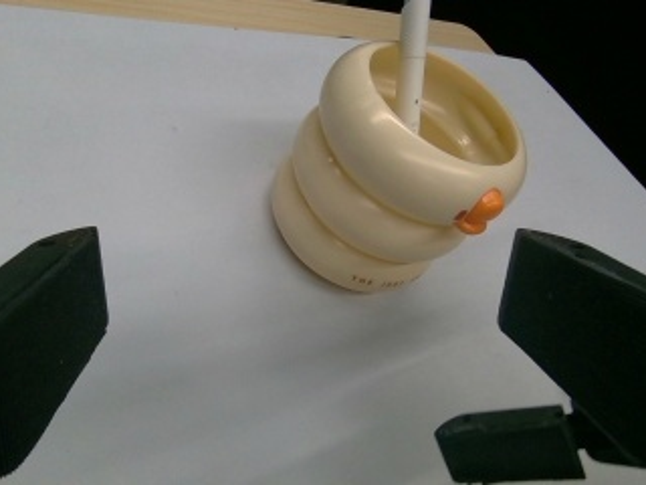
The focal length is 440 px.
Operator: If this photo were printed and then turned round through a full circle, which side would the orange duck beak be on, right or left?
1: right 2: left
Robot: 1
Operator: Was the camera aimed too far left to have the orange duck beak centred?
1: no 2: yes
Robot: 2
